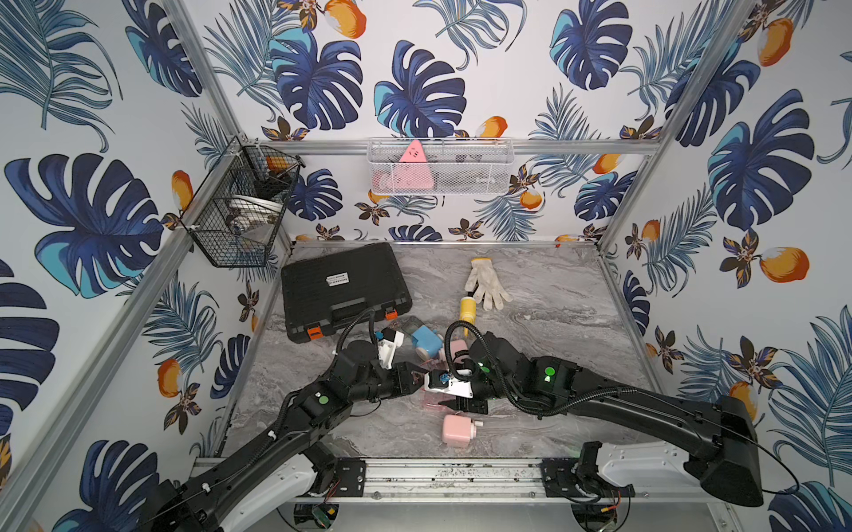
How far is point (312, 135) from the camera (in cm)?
93.9
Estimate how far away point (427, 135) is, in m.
0.948
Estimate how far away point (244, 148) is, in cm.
92.9
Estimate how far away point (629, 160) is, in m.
1.009
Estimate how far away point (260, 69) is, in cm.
81.1
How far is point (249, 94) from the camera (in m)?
0.857
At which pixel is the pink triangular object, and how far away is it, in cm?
(412, 171), 92.3 cm
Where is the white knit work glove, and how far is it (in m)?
(489, 288), 1.082 m
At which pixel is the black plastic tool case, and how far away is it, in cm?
(324, 292), 101.5 cm
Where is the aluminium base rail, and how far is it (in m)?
(499, 480), 0.773 m
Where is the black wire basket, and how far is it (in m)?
(238, 220), 0.845 m
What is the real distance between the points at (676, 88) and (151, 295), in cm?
128.0
